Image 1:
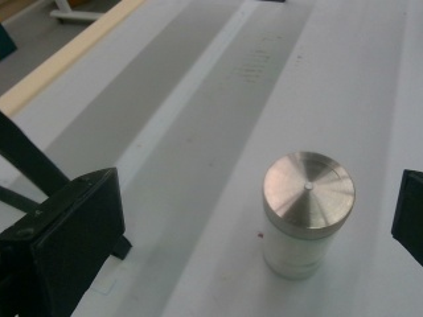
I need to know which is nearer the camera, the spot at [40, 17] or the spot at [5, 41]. The spot at [5, 41].
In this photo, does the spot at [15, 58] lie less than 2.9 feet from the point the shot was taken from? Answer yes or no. No.
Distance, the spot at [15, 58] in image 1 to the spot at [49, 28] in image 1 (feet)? 1.1 feet.
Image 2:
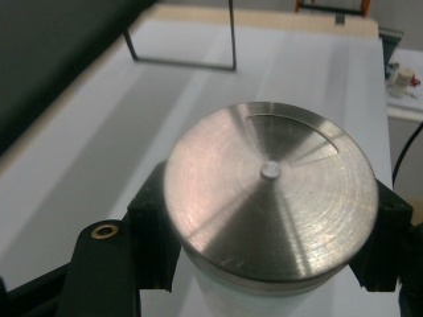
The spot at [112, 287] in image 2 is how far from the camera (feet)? 0.2 feet.
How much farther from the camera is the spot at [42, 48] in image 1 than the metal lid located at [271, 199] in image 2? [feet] 5.9 feet.
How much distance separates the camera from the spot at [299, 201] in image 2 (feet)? 0.2 feet.
